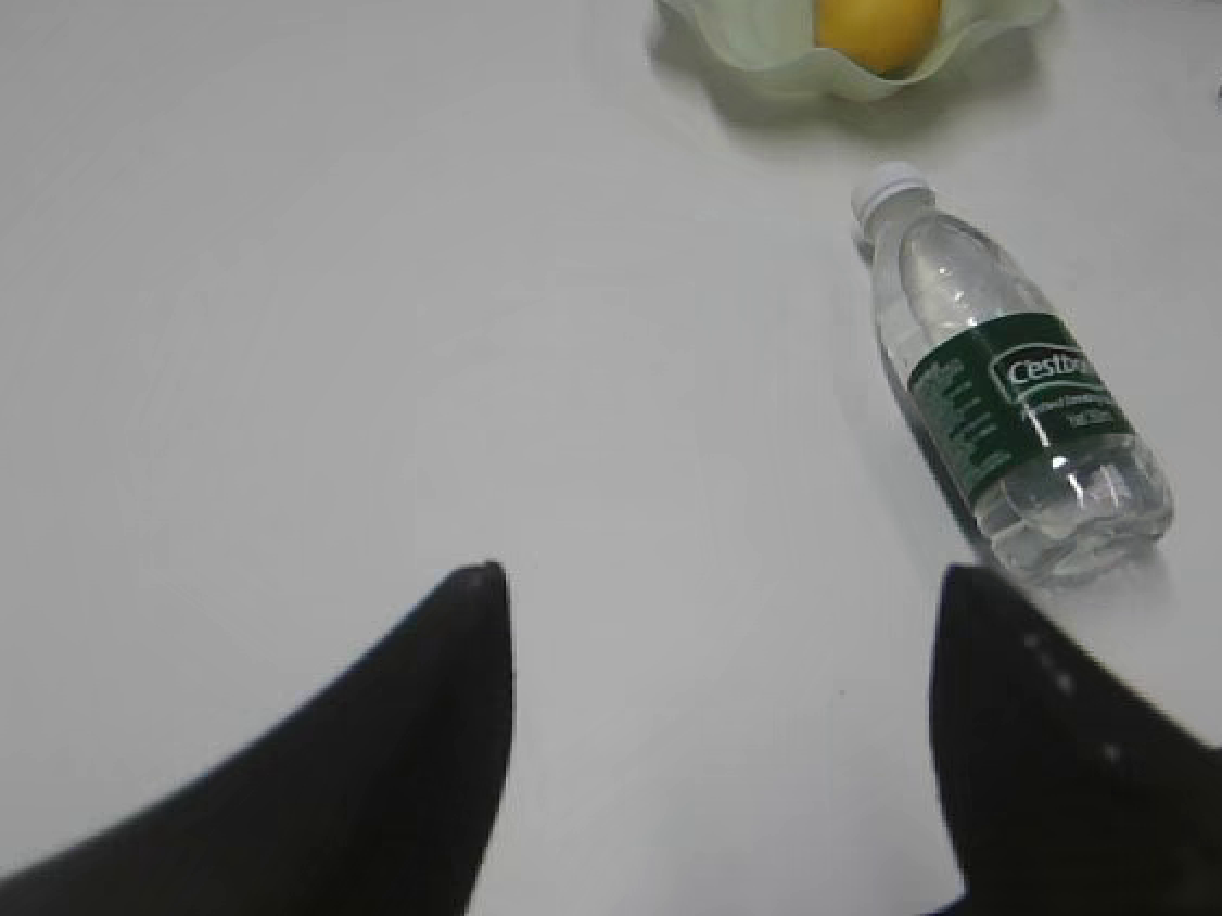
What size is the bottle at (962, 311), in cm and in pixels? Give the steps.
Actual size ≈ 17.6 cm
Edges: (881, 168), (1109, 568)
Size in pixels = √((1109 - 881)² + (568 - 168)²) = 460 px
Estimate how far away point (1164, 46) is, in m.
0.532
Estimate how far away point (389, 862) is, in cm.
8.1
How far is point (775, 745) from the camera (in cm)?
33.4
